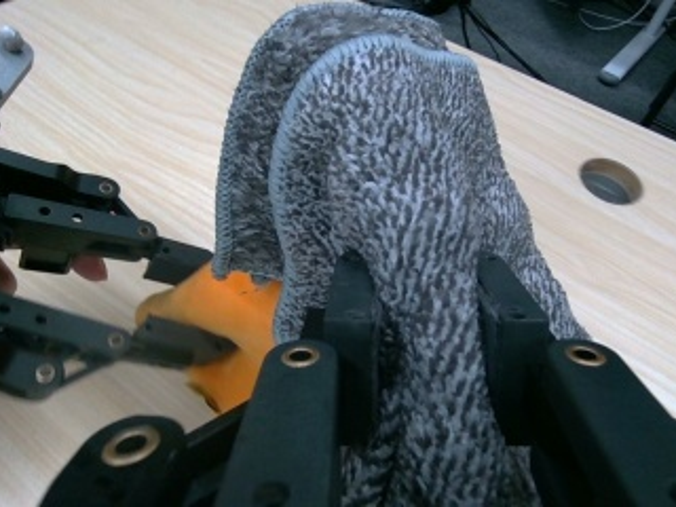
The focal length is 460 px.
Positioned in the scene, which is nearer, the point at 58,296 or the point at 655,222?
the point at 58,296

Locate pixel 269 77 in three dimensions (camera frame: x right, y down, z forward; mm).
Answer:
(-13, -35, 93)

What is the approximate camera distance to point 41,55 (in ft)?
1.345

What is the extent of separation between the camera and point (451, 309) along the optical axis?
72mm

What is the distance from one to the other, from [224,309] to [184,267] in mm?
41

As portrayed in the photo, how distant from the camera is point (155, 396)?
0.813 ft

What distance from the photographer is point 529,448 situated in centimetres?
7.1

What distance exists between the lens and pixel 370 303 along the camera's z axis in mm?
72

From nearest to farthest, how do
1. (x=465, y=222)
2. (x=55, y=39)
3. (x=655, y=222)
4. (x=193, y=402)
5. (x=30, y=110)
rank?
(x=465, y=222) < (x=193, y=402) < (x=655, y=222) < (x=30, y=110) < (x=55, y=39)

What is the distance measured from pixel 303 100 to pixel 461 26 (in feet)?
5.632

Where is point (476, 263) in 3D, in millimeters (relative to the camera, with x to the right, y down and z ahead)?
(24, 2, 76)

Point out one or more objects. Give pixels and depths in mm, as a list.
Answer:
- grey knitted cloth [393, 180]: 76 mm

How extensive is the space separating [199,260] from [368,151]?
0.490 ft

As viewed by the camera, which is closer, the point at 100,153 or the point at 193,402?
the point at 193,402

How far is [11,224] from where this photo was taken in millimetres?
172

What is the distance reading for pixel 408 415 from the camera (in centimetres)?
7.2

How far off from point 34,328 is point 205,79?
0.992 feet

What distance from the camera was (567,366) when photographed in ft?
0.201
